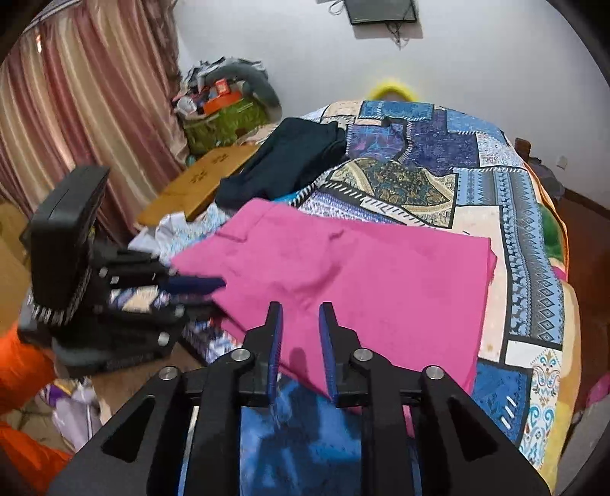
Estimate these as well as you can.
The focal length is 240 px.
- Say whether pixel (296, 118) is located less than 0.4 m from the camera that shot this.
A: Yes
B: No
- B
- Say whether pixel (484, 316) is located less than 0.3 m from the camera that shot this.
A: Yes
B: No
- A
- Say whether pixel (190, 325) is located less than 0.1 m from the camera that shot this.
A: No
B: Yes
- A
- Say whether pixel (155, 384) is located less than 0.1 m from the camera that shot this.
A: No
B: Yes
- B
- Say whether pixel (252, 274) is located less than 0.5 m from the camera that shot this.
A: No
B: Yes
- B
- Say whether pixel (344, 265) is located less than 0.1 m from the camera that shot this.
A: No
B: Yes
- A
